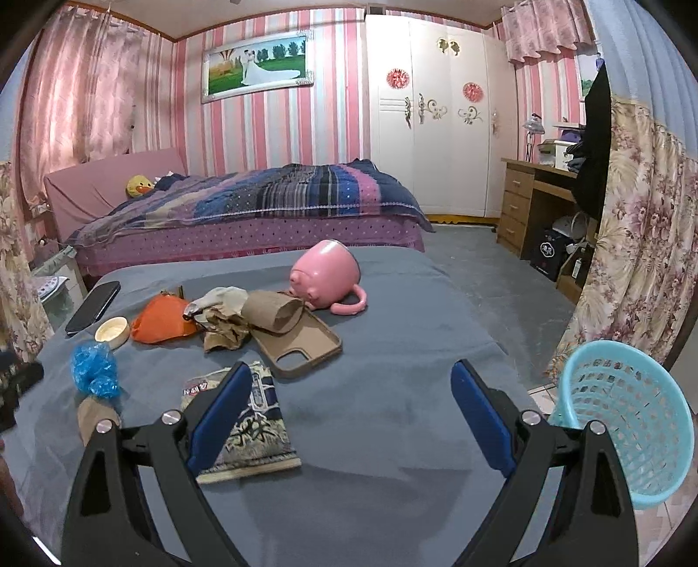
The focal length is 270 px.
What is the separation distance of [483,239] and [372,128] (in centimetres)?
137.1

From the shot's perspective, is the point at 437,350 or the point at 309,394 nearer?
the point at 309,394

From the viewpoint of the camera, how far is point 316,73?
2.223 m

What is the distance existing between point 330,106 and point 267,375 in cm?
300.3

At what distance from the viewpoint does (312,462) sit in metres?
0.164

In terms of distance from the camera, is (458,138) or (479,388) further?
(458,138)

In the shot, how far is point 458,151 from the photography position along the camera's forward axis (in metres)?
2.165

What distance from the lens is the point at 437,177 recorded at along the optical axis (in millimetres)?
2289

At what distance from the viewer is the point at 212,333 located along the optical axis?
274 millimetres

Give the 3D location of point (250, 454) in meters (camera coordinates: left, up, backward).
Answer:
(0.071, -0.119, -0.154)

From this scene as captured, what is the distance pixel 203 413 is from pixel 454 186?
2.692m

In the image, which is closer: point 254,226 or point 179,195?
point 254,226

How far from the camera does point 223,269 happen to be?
42.2 cm

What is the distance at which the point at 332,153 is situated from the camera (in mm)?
2705

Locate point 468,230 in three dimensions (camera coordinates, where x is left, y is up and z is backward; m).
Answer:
(-1.104, 0.514, -2.300)

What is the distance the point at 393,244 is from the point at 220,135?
2663mm

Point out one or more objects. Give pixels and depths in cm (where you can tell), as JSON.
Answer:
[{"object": "pink mug", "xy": [325, 275], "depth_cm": 31.8}, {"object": "blue basket", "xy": [628, 419]}, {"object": "grey worktop", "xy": [393, 371], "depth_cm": 24.3}, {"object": "printed packet", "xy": [258, 441], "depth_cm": 16.2}]

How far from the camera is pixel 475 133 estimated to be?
207.2 centimetres
